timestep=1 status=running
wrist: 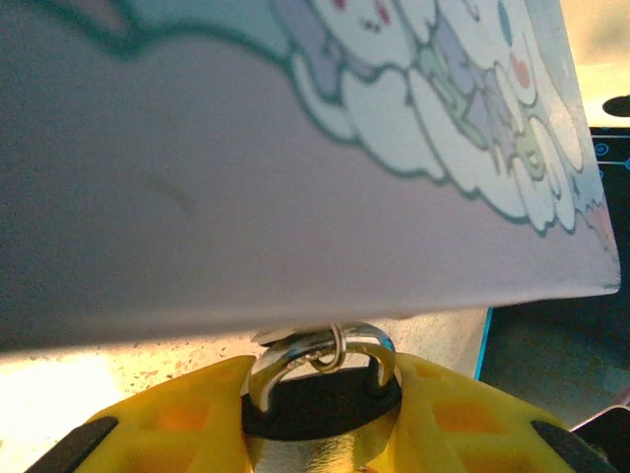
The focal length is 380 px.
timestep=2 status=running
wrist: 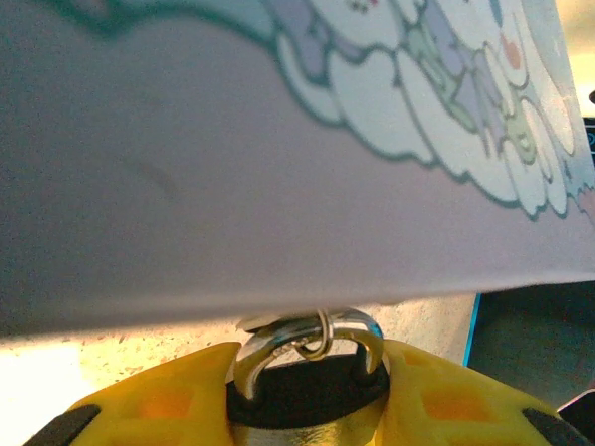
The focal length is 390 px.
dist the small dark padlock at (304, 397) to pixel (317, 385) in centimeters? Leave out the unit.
0.3
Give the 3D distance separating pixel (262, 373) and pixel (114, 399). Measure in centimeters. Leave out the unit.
2.6
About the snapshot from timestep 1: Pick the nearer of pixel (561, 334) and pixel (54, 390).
pixel (54, 390)
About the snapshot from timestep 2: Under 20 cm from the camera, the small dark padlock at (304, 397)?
Yes
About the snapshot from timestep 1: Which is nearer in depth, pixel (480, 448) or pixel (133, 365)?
pixel (480, 448)
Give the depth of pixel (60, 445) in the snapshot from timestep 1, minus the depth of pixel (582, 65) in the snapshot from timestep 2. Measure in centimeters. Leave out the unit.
-27.0
